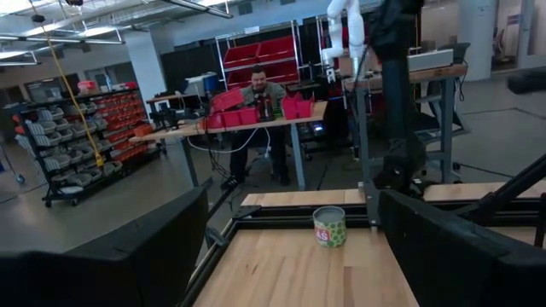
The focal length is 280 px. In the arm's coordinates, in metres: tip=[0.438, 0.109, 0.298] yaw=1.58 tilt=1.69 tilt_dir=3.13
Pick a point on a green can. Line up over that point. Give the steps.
Green can: at (329, 226)
Spot straight below the gripper: below the picture
Offset right in the picture: about 0.060 m
Offset up in the picture: about 0.383 m
Picture right, in the arm's axes = (cos(yaw), sin(yaw)) = (cos(1.58), sin(1.58)) = (-0.009, 1.000)
Picture up, in the arm's axes = (-sin(yaw), cos(yaw)) = (-1.000, -0.009)
Move = offset right * picture right + offset up * picture up = 0.060 * (-0.009, 1.000) + 0.383 * (-1.000, -0.009) = (-0.384, 0.057) m
New position = tip + move = (0.438, 0.109) + (-0.384, 0.057) = (0.054, 0.166) m
Distance to move = sqrt((-0.384)^2 + 0.057^2) = 0.388 m
Already lined up (within 0.02 m)? 0.388 >= 0.02, so no
